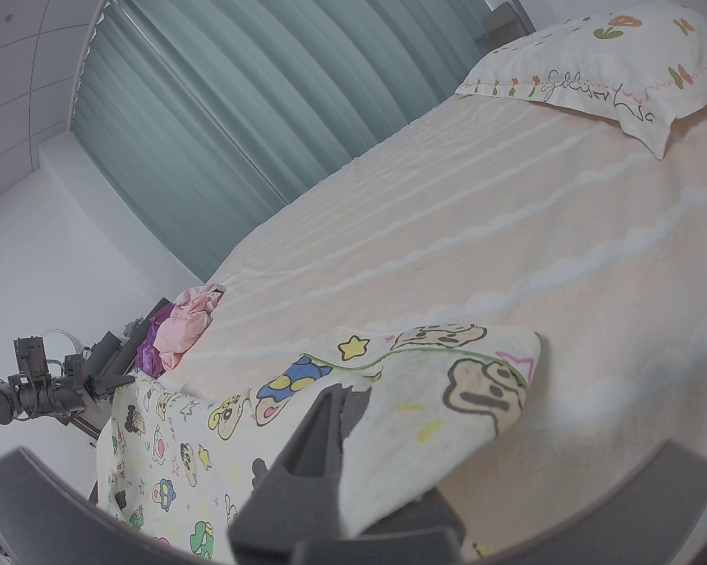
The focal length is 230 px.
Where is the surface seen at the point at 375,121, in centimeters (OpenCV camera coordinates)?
(12.8, -86.6, 109.1)

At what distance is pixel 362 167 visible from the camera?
70.7 centimetres

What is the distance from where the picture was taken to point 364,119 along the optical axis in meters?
1.09

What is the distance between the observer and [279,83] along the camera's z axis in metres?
0.99

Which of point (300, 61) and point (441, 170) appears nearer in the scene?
point (441, 170)

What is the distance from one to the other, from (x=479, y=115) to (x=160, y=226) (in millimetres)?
2729

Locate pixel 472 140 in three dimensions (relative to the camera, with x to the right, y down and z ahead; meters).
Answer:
(0.200, -0.230, 0.323)

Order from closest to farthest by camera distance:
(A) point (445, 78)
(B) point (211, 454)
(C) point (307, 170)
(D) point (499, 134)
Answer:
(B) point (211, 454) → (D) point (499, 134) → (A) point (445, 78) → (C) point (307, 170)

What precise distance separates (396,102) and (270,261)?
1.08 metres

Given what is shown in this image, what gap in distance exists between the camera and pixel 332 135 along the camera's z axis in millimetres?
1173

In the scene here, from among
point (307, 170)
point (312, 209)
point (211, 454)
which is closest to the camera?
point (211, 454)

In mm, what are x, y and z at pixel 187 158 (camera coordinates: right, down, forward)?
(-1257, -924, 1363)

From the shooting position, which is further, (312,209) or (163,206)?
(163,206)

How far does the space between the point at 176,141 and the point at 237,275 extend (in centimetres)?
150.3

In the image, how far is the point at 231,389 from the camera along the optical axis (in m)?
0.25

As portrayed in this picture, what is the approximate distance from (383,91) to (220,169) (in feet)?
3.98

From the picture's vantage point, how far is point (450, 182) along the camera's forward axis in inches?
10.77

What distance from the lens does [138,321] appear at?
1.81 metres

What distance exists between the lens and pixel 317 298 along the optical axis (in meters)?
0.28

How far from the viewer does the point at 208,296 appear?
63.3cm

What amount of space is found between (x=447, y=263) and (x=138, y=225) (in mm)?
2995

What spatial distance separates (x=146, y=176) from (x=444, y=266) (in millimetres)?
2508

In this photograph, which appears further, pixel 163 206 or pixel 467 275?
pixel 163 206
